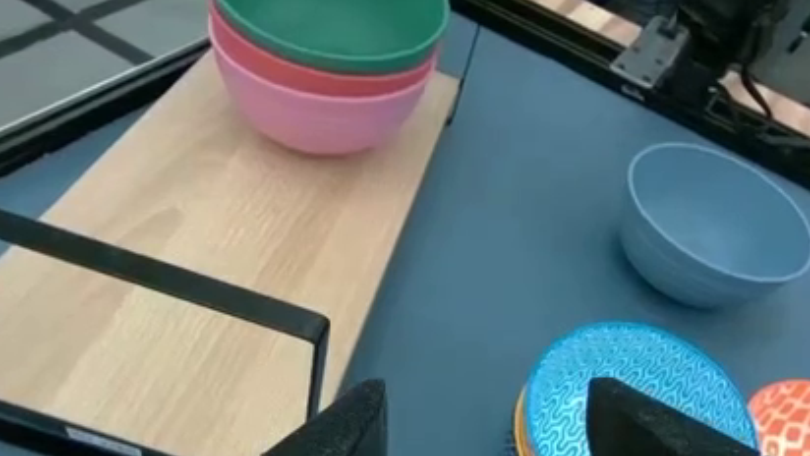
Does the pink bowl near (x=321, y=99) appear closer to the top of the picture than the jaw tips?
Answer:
Yes.
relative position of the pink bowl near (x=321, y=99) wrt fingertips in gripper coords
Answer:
Reaching the pink bowl near (x=321, y=99) means the fingers travel 7.6 centimetres to the left, 3.7 centimetres up and 30.1 centimetres forward.
